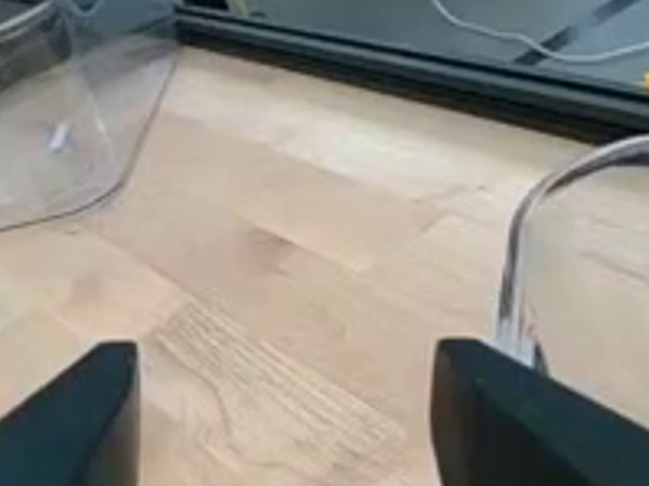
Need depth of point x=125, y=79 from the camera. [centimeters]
63.8 cm
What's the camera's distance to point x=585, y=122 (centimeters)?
44.8 cm
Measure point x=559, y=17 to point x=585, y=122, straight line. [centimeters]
247.4 cm
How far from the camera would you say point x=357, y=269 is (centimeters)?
41.6 cm
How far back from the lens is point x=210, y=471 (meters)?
0.339 m
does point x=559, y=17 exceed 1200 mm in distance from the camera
Yes
